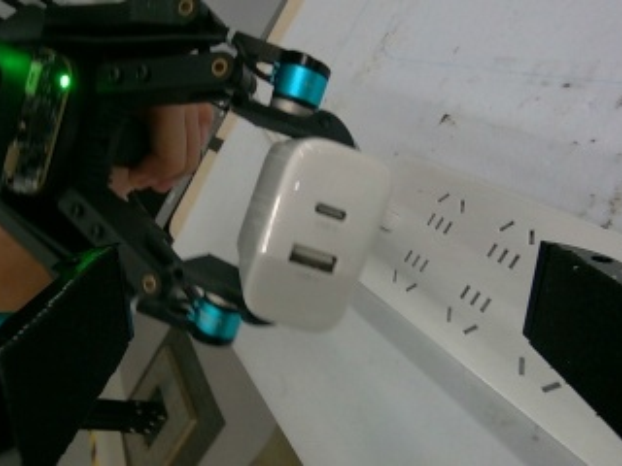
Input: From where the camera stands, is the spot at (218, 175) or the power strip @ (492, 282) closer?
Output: the power strip @ (492, 282)
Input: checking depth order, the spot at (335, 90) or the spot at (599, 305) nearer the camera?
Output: the spot at (599, 305)
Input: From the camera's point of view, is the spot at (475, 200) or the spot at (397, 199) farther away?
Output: the spot at (397, 199)
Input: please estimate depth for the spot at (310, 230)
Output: around 103 mm
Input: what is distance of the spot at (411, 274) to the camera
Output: around 250 mm
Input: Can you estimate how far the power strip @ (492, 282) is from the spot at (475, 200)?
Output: around 48 mm
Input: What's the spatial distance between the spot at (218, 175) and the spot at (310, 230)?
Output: around 450 mm
